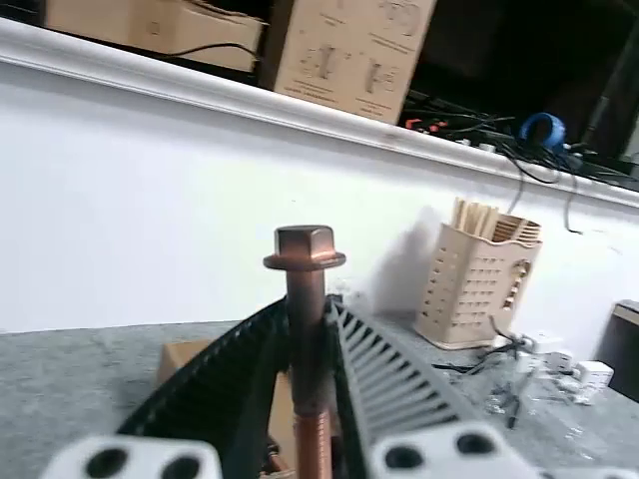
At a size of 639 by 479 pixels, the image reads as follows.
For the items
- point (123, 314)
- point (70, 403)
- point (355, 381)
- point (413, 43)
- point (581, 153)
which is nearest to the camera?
point (355, 381)

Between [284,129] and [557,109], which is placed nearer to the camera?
[284,129]

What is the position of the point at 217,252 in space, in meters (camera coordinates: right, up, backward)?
(-0.117, -0.015, -0.514)

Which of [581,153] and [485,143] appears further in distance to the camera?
[581,153]

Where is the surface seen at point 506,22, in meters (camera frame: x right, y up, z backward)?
(0.364, 0.422, -0.876)

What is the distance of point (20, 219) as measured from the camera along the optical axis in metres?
0.399

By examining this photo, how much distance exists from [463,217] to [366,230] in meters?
0.160

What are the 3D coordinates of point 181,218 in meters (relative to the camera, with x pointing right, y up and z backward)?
(-0.146, 0.023, -0.477)

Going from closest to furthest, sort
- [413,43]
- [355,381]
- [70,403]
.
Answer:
[355,381] → [70,403] → [413,43]

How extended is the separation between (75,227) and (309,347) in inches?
15.13

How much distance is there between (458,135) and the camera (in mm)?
752

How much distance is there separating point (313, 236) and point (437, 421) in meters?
0.053

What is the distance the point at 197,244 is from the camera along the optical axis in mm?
497

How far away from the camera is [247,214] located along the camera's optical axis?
20.36 inches

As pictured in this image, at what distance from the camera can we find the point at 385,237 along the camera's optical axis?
64.9 cm

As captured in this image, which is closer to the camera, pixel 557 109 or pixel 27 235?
pixel 27 235

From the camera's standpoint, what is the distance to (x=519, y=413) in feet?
1.630

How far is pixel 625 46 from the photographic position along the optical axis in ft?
3.376

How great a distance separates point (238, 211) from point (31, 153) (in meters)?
0.202

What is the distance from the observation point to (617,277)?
43.98 inches

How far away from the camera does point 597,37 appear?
1005mm

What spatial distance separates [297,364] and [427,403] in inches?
1.77

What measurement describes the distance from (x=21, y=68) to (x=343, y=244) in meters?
0.398
